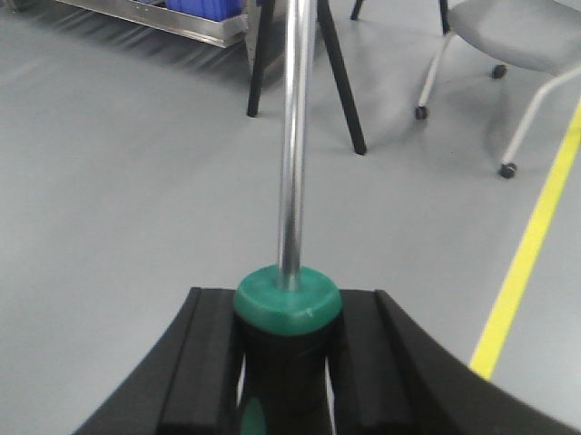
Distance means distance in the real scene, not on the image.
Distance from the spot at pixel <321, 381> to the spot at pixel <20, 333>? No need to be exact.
153 cm
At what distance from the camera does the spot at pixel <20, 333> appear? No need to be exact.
136 cm
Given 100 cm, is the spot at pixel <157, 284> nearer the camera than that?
no
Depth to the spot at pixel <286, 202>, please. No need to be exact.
10 cm
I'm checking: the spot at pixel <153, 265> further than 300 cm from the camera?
no
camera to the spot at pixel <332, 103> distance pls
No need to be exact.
203 cm
